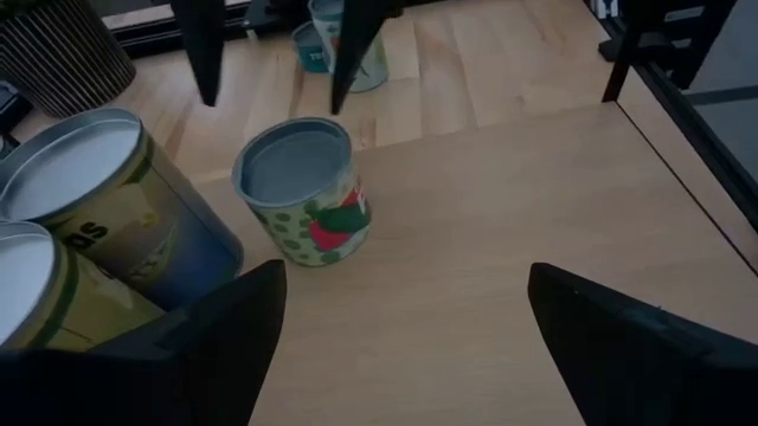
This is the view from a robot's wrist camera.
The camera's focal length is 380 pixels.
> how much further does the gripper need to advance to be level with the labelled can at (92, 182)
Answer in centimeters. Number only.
5.8
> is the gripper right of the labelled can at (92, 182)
yes
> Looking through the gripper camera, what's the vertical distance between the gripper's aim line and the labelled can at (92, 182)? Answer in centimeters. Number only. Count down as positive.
-1.4
